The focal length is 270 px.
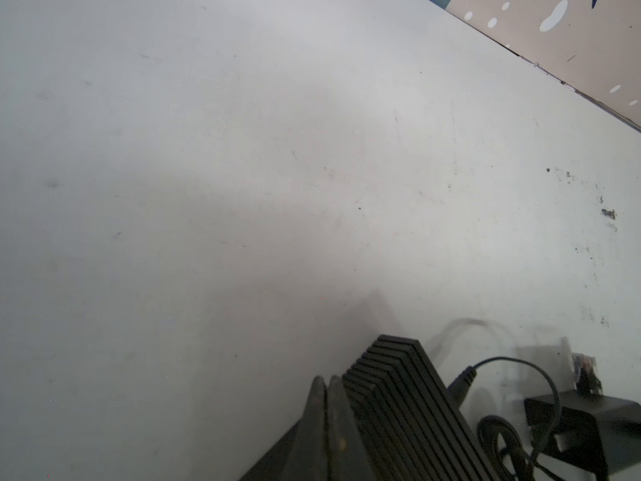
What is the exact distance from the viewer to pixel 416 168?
0.176 metres

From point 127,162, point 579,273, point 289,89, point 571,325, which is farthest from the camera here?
point 579,273

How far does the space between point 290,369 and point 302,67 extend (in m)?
0.156

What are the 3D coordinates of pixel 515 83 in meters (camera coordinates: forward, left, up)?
(0.256, -0.190, 0.142)

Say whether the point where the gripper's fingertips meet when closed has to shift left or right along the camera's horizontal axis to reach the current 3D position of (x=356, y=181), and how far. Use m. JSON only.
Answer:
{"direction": "right", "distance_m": 0.020}

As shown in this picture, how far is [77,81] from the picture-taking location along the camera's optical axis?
11.4cm

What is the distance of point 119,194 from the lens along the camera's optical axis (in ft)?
0.360

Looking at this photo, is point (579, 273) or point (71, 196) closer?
point (71, 196)

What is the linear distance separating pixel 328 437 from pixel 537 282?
0.660 ft

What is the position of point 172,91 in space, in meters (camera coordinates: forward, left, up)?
(0.128, 0.070, 0.066)

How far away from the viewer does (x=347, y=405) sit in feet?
0.262

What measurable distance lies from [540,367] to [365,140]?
0.178m

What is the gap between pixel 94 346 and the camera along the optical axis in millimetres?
96

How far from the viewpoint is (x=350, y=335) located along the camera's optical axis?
132mm

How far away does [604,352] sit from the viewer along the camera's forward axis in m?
0.206

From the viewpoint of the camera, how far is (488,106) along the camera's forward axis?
0.228 m

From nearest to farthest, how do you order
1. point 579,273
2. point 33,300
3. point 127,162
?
point 33,300, point 127,162, point 579,273

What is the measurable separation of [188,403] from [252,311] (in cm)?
3.8

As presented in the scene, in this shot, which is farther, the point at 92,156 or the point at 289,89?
the point at 289,89

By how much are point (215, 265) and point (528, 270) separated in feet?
0.694

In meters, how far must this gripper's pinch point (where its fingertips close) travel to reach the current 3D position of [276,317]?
0.037

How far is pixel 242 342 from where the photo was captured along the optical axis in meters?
0.114

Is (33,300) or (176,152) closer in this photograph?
(33,300)

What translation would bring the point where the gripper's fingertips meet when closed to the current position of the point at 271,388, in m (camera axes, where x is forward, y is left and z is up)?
(0.019, 0.021, -0.008)

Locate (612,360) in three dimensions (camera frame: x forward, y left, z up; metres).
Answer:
(0.206, -0.225, -0.087)

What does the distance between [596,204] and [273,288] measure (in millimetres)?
326

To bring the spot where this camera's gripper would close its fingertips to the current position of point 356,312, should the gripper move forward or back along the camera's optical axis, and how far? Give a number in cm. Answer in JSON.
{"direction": "forward", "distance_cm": 4.1}
